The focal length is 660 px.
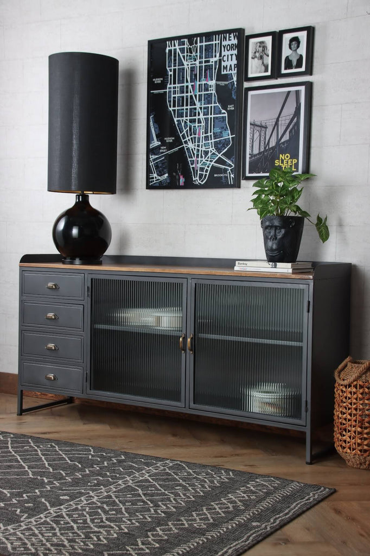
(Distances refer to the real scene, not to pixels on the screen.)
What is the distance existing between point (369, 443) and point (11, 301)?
98.2 inches

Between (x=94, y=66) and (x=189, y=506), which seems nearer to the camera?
(x=189, y=506)

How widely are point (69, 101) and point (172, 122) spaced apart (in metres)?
0.57

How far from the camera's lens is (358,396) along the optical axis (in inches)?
108

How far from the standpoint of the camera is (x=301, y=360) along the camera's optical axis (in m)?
2.84

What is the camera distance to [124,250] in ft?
12.7

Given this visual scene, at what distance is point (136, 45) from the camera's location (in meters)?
3.78

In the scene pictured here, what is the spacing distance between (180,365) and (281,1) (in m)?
1.90

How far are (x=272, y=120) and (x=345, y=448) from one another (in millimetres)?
1645

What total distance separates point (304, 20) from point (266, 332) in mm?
1576

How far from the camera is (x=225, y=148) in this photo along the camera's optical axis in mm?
3496

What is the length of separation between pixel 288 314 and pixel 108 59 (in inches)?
69.6

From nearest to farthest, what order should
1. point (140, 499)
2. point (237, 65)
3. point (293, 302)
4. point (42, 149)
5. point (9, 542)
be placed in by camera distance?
1. point (9, 542)
2. point (140, 499)
3. point (293, 302)
4. point (237, 65)
5. point (42, 149)

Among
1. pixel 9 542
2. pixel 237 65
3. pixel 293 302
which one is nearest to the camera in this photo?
pixel 9 542

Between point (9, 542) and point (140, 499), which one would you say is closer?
point (9, 542)

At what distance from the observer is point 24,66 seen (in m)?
4.18

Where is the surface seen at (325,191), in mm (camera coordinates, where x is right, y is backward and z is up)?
(692, -3238, 427)

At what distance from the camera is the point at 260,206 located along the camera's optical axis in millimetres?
3049

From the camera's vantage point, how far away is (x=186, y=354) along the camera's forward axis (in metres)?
3.11

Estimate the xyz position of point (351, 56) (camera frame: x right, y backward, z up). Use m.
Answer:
(0.80, -3.15, 1.06)

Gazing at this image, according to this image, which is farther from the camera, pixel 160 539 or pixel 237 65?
pixel 237 65

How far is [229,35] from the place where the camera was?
3463 mm

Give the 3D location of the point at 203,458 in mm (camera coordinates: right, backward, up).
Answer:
(80, -2895, -795)
